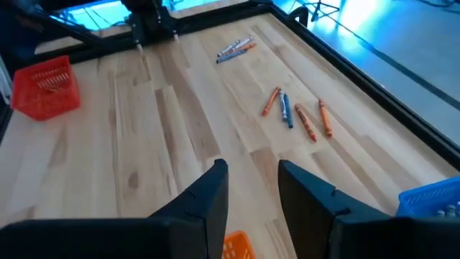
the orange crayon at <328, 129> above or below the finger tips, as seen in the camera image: above
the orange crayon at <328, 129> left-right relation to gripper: right
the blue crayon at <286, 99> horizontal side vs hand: right
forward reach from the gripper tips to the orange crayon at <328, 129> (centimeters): 29
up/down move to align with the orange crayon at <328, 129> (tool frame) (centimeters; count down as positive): 9
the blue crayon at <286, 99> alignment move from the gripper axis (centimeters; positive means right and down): [9, 5]
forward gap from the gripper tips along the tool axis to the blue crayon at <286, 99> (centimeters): 37
